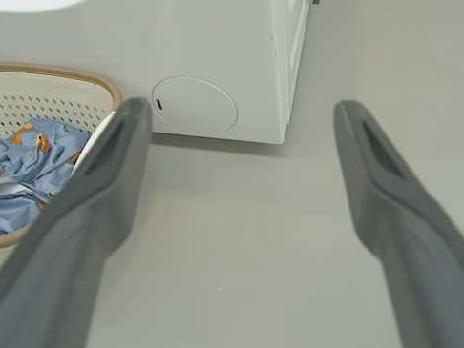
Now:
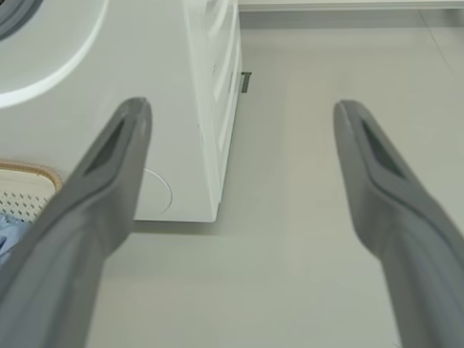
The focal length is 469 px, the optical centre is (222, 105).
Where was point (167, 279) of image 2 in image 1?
[228, 202]
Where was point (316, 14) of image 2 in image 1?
out of view
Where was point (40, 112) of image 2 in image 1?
[95, 17]
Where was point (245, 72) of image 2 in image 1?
out of view
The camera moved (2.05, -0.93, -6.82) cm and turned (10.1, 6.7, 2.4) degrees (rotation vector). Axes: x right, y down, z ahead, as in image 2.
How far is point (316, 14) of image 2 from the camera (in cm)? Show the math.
Same point in image 1: out of view, so can't triangulate
Depth by eye ≈ 128.9 cm
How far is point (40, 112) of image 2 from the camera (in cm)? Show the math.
Same point in image 1: (95, 17)
Lens distortion: small
With the camera's turn undone = (95, 17) rotated by (-10.1, -6.7, -2.4) degrees = (35, 106)
Shift in y = 106 − 112 = -6 px, too small to triangulate
Depth by eye ≈ 56.7 cm
